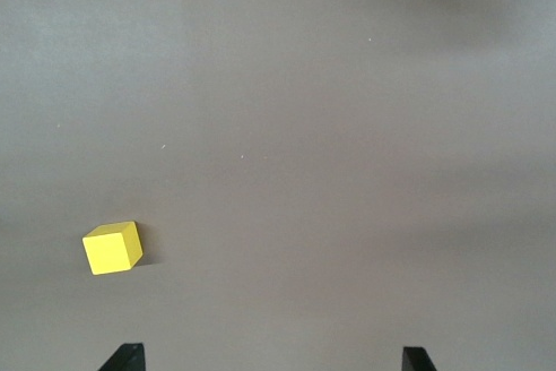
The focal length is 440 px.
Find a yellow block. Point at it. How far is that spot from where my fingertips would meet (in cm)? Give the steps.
Where the fingertips would meet: pixel (278, 357), depth ≈ 16.4 cm
Yellow block: pixel (114, 248), depth ≈ 52.5 cm
Forward = object depth - fingertip depth = 52.5 - 16.4 = 36.1 cm
Right of the fingertips ≈ -22.1 cm
Down from the fingertips ≈ 0.0 cm
Distance = sqrt(forward^2 + right^2 + down^2) = sqrt(36.1^2 + (-22.1)^2 + 0.0^2) = 42.3 cm
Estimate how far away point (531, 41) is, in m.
0.527
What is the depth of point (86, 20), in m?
0.510
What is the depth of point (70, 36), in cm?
51.4
